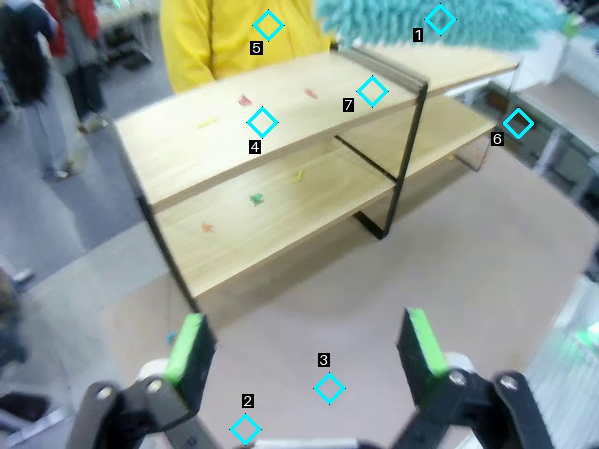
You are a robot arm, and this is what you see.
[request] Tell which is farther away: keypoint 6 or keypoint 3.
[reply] keypoint 6
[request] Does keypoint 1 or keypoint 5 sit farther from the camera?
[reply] keypoint 5
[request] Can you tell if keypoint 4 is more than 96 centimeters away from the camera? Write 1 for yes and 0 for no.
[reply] 0
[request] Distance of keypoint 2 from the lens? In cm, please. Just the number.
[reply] 47.2
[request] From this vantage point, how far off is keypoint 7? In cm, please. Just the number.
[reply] 45.3
